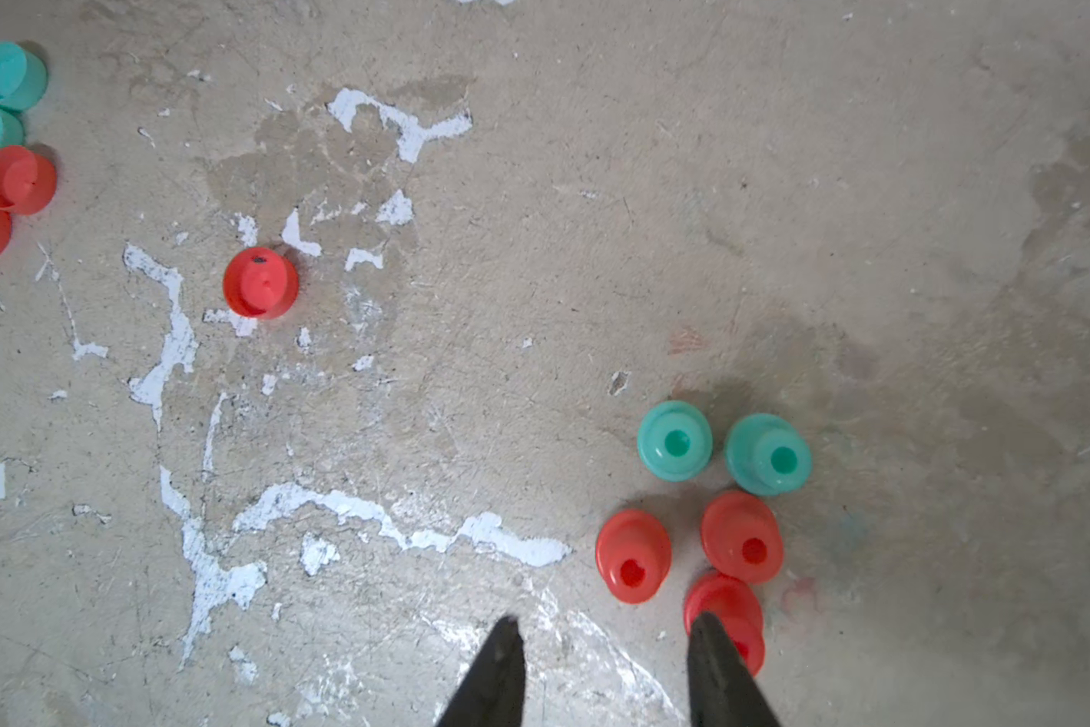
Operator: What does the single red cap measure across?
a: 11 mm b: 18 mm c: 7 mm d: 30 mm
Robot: d: 30 mm
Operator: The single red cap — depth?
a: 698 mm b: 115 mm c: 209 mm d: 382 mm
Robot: c: 209 mm
